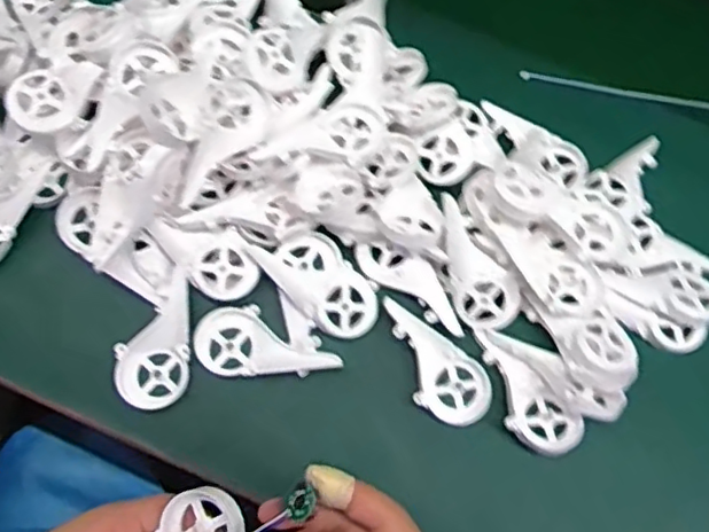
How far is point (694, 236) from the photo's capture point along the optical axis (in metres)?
0.518

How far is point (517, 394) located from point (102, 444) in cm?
38.5

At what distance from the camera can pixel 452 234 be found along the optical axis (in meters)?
0.465

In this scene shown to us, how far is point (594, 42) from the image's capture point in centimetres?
59.2

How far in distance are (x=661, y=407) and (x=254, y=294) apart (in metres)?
0.311

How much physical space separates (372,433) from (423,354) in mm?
63

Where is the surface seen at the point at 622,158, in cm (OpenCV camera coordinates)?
(20.4, -8.2, 52.9)

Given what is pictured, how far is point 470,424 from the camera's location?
45.6 centimetres

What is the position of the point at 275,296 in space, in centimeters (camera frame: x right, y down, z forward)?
(-5.3, 2.1, 46.8)

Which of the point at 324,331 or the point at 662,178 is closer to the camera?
the point at 324,331

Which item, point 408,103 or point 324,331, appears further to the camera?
point 408,103

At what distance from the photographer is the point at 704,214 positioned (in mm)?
523

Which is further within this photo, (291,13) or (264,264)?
(291,13)

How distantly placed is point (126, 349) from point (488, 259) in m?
0.243

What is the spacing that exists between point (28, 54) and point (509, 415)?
0.407m

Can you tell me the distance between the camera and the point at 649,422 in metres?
0.514

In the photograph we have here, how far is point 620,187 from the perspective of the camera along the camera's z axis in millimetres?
502

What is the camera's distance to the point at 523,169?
474mm

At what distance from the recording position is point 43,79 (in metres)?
0.458

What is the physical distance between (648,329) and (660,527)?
0.445ft

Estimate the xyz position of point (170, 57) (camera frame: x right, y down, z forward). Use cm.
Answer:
(-12.5, -14.2, 47.3)
